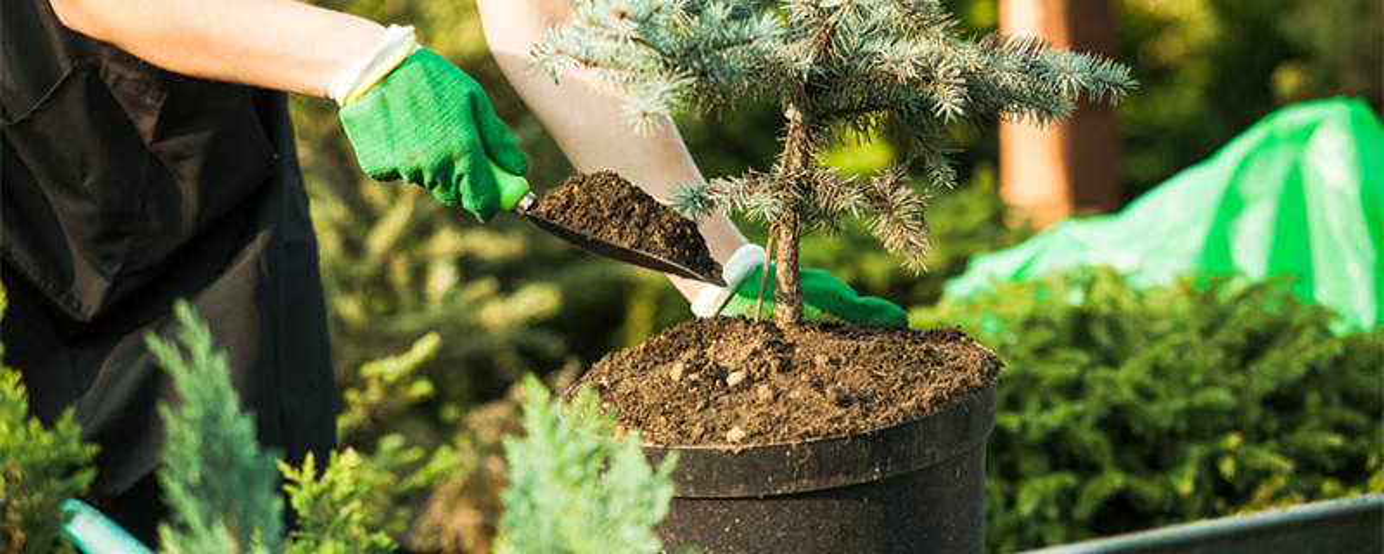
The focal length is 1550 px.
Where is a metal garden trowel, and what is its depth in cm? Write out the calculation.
Position in the image: (583, 239)
Opposite edges: (490, 167), (724, 283)
Apparent size = √((724 - 490)² + (283 - 167)²) = 261 px
True size ≈ 21.3 cm
Distance = focal length × true size / apparent size = 1550 × 21.3 / 261 = 126.5 cm
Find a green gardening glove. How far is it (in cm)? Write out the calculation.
Position in the image: (813, 296)
Opposite edges: (704, 291), (907, 314)
Apparent size = √((907 - 704)² + (314 - 291)²) = 204 px
True size ≈ 17.6 cm
Distance = focal length × true size / apparent size = 1550 × 17.6 / 204 = 133.7 cm
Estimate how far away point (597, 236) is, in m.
1.200
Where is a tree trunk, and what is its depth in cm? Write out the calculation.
Position in the image: (791, 220)
Opposite edges: (784, 326), (796, 106)
Apparent size = √((796 - 784)² + (326 - 106)²) = 220 px
True size ≈ 17.7 cm
Distance = focal length × true size / apparent size = 1550 × 17.7 / 220 = 124.7 cm
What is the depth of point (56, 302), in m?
1.499
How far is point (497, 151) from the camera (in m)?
1.281
